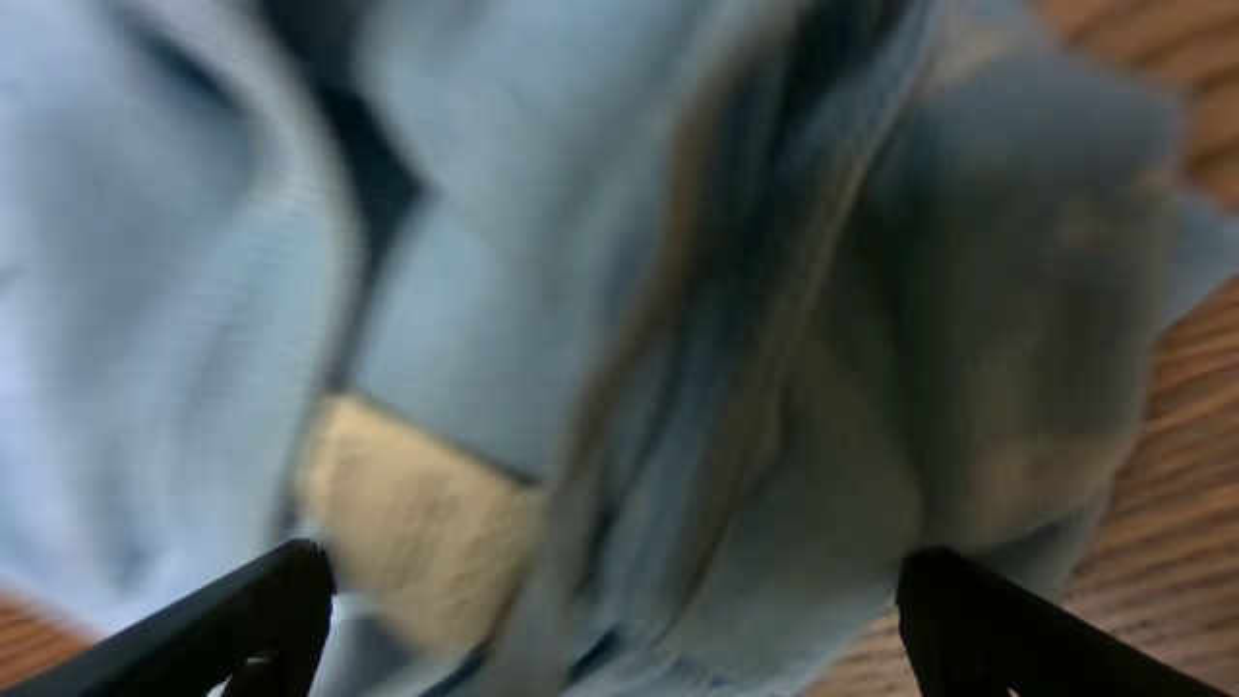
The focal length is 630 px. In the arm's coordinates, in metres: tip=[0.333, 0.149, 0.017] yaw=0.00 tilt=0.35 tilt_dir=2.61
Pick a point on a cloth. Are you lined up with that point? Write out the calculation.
Cloth: pixel (901, 175)
Going straight down, the gripper lands at: (621, 560)
Error right in the picture: about 0.036 m
Error up in the picture: about 0.059 m
Picture right, in the arm's axes = (cos(yaw), sin(yaw)) = (cos(0.00), sin(0.00)) = (1.000, 0.000)
Picture up, in the arm's axes = (-sin(yaw), cos(yaw)) = (0.000, 1.000)
Move = error right * picture right + error up * picture up = 0.036 * (1.000, 0.000) + 0.059 * (0.000, 1.000) = (0.036, 0.059) m
Target = tip + move = (0.333, 0.149) + (0.036, 0.059) = (0.369, 0.208) m
Distance to move = sqrt(0.036^2 + 0.059^2) = 0.069 m
Lined up (within 0.02 m)? 0.069 >= 0.02, so no
